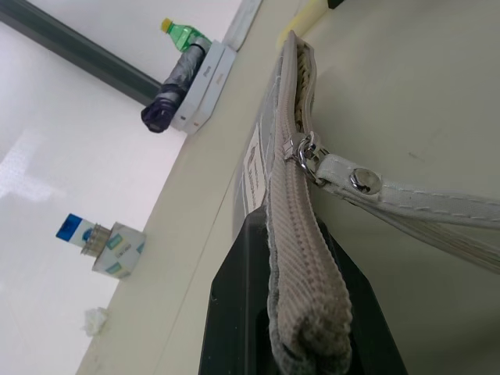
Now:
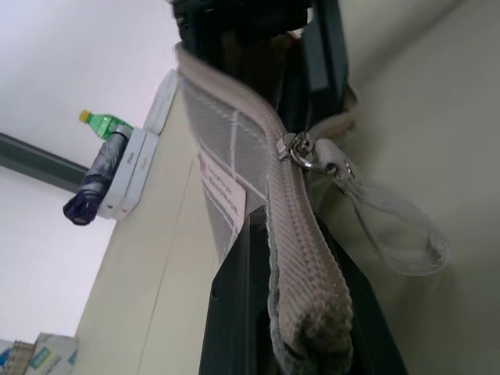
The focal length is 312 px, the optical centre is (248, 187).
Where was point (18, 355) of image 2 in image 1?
[97, 235]
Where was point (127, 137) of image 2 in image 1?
[205, 51]
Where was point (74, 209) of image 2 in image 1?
[151, 115]
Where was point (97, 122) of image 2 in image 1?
[177, 33]
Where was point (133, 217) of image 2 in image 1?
[203, 131]
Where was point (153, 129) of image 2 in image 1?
[232, 44]
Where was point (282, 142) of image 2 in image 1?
moved
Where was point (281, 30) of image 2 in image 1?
out of view
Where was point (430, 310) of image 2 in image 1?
out of view
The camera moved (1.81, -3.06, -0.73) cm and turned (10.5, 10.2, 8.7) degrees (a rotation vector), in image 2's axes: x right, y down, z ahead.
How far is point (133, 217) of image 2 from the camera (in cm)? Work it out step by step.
Same point in image 1: (203, 131)
Lens distortion: small
With the camera's turn undone = (203, 131) rotated by (-10.5, -10.2, -8.7) degrees = (141, 199)
Parallax in y = 199 - 217 = -18 px
Pixels from centre = 199 - 187 = 12 px
Depth = (focal length * move down - pixels from centre * move ahead) / parallax = (312 * (-3.06) - 12 * (-0.73)) / (-18) = (-954.72 - (-8.76)) / (-18) = -945.96 / (-18) = 52.6 cm
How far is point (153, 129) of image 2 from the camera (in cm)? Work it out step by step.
Same point in image 1: (232, 44)
Lens distortion: small
With the camera's turn undone = (232, 44) rotated by (-10.5, -10.2, -8.7) degrees = (161, 113)
Parallax in y = 113 - 129 = -16 px
Pixels from centre = 113 - 187 = -74 px
Depth = (focal length * move down - pixels from centre * move ahead) / parallax = (312 * (-3.06) - (-74) * (-0.73)) / (-16) = (-954.72 - 54.02) / (-16) = -1008.74 / (-16) = 63.0 cm
